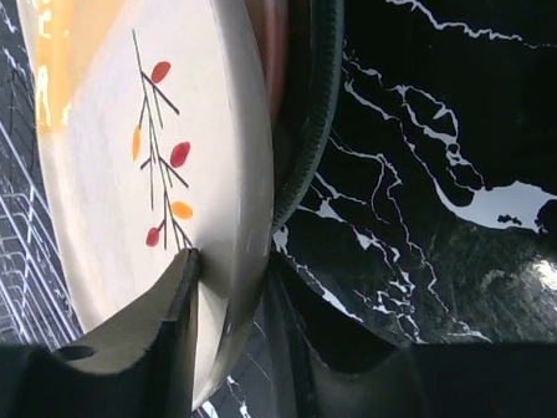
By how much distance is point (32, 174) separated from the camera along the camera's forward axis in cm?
46.8

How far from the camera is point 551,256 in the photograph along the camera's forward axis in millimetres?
147

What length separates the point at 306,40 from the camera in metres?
0.145

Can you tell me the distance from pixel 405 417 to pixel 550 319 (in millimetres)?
140

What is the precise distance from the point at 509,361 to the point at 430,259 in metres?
0.145

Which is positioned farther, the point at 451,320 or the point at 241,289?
the point at 451,320

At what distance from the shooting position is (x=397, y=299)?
19.0 centimetres

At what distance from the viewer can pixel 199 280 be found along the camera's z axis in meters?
0.138

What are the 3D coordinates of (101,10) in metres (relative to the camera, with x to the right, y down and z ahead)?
(-0.075, -0.084, 0.198)

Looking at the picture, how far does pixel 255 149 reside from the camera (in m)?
0.120

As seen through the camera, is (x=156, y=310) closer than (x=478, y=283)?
Yes

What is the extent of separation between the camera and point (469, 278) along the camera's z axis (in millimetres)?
167

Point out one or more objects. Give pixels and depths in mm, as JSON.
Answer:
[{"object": "dark green plate", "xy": [317, 80], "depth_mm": 152}]

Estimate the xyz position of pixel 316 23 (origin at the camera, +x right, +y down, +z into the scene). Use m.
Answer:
(0.011, -0.055, 0.143)

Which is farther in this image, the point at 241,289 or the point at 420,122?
the point at 420,122

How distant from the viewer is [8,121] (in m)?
0.481

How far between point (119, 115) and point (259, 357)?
0.149 meters

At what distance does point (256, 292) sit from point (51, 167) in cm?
18.6
